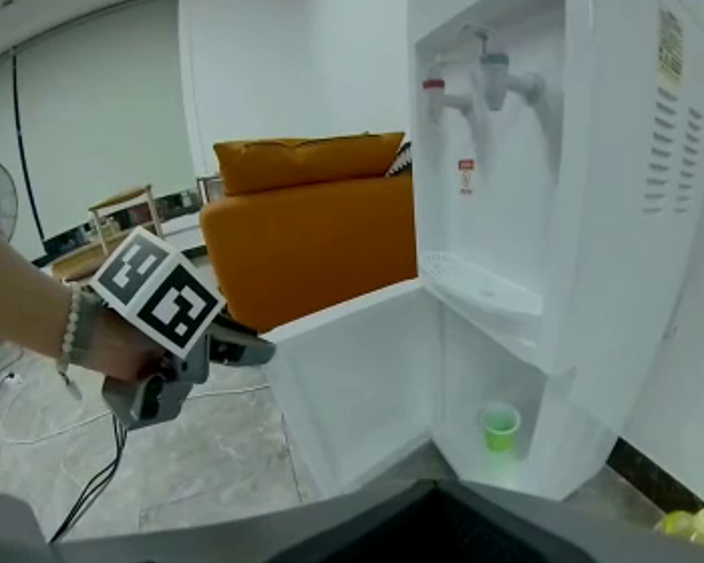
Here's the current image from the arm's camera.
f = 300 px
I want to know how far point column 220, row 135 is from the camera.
105 in
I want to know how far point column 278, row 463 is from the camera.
26 in
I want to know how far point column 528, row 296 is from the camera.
11 in
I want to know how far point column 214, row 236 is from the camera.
33 in
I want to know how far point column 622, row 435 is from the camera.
15 in
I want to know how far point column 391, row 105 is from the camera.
44 in
